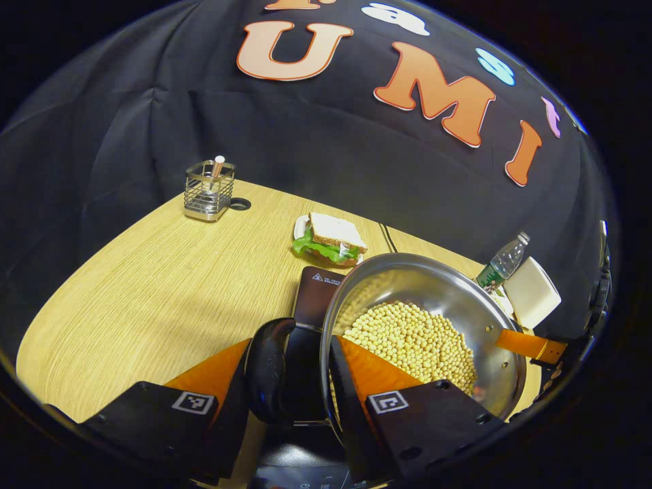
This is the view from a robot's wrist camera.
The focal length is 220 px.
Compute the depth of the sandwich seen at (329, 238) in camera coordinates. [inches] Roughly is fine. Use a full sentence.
The camera is separated from the sandwich seen at (329, 238) by 16in.
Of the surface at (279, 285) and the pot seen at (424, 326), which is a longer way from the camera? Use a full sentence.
Measured from the camera, the farther of the surface at (279, 285) and the pot seen at (424, 326) is the surface at (279, 285).
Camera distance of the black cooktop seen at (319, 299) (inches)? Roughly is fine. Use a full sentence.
From the lens, the black cooktop seen at (319, 299) is about 10in away.
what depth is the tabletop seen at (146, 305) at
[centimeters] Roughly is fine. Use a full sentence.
Measured from the camera, the tabletop seen at (146, 305) is 19cm away.
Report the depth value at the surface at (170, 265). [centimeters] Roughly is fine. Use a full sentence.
The surface at (170, 265) lies at roughly 26cm from the camera.
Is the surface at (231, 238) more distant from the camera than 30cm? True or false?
true
